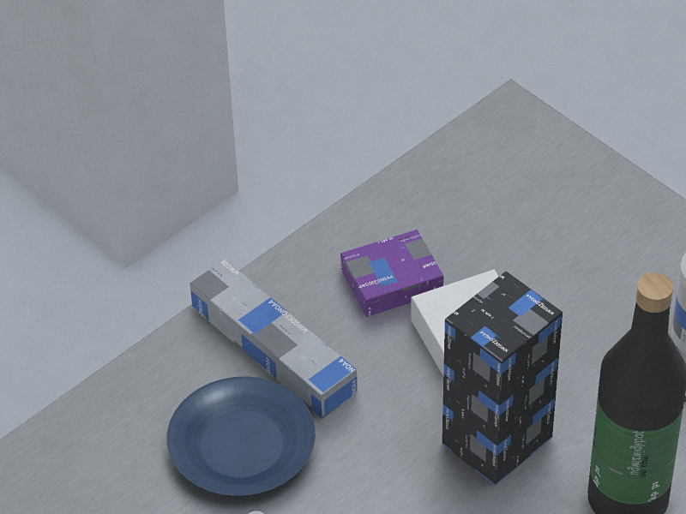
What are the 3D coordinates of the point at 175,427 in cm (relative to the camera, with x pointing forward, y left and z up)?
(217.3, 16.0, -16.3)

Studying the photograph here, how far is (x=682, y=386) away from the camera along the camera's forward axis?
197.5 centimetres

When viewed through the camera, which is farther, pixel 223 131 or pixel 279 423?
pixel 223 131

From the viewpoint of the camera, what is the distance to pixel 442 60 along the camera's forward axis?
386.2 cm

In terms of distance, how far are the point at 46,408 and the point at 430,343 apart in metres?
0.379

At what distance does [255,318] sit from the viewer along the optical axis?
87.86 inches

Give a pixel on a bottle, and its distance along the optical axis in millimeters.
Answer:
(639, 410), 1972 millimeters

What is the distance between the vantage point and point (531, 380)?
2069mm

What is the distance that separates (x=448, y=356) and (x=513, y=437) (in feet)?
0.349

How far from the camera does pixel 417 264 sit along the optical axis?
2289 millimetres

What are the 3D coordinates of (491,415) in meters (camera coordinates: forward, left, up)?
(2.068, -0.135, -0.143)

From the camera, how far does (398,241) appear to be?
7.580ft

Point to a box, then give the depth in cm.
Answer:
(390, 271), 228.3 cm

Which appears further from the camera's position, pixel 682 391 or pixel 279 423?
pixel 279 423

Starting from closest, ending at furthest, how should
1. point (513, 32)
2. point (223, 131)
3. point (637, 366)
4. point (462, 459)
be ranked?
1. point (637, 366)
2. point (462, 459)
3. point (223, 131)
4. point (513, 32)

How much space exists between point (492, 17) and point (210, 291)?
177.7 centimetres

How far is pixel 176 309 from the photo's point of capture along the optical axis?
3508mm

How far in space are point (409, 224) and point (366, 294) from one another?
13.0 centimetres

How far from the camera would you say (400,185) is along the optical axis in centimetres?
239.9
